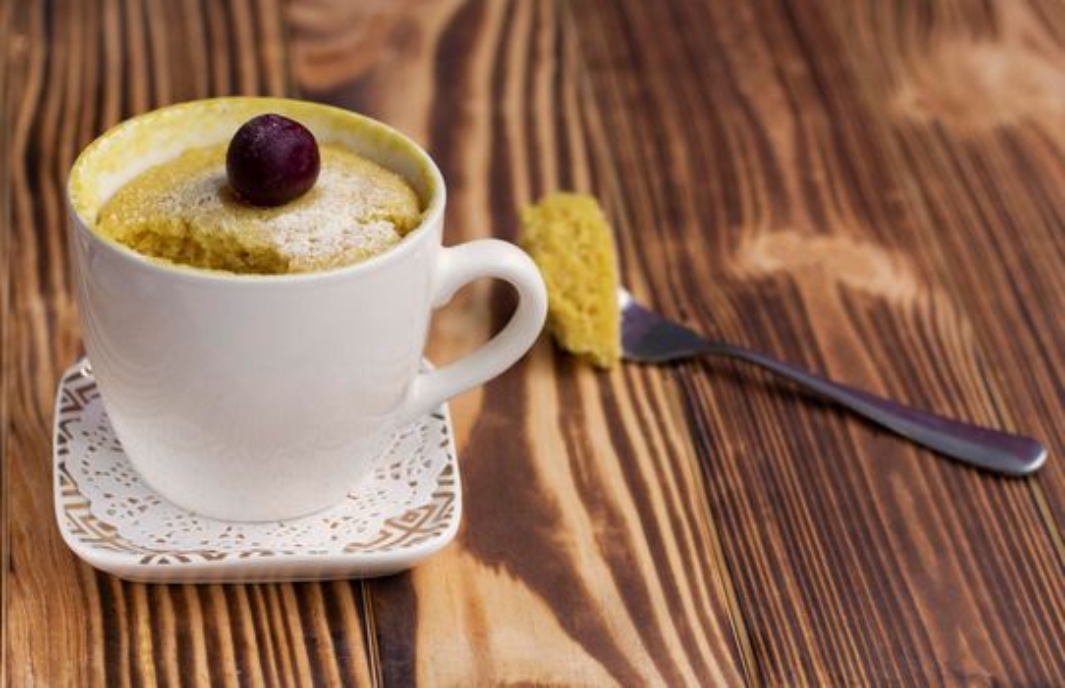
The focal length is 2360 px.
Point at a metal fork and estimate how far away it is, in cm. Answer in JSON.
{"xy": [873, 407], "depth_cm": 62.4}
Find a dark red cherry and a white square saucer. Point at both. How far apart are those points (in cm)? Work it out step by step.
Dark red cherry: pixel (272, 160), depth ≈ 52.1 cm
White square saucer: pixel (246, 549), depth ≈ 54.7 cm
Difference across the image ≈ 8.9 cm
Depth difference = 54.7 − 52.1 = 2.6 cm
Distance = √(difference across the image² + depth difference²) = √(8.9² + 2.6²) = 9.3 cm
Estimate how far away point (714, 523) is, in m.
0.589
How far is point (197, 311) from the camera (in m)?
0.510
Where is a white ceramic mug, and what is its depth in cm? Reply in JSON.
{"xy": [274, 339], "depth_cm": 51.4}
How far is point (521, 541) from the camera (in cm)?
57.6
